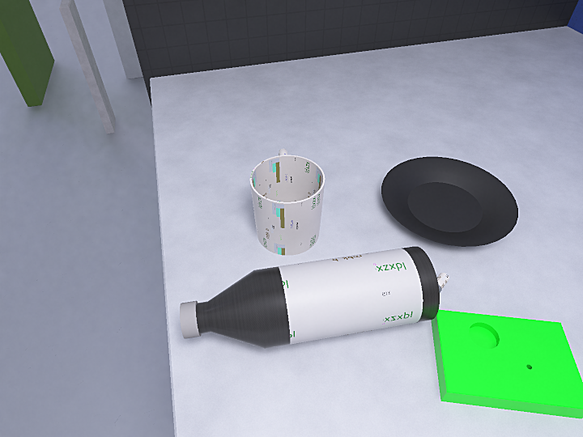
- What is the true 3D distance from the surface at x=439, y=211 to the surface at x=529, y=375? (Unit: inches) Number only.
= 8.0
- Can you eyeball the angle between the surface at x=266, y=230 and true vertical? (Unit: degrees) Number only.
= 2
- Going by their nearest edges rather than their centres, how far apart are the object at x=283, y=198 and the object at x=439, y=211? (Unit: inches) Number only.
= 3.0
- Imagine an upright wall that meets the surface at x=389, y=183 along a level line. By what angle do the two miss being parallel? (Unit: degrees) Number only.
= 66
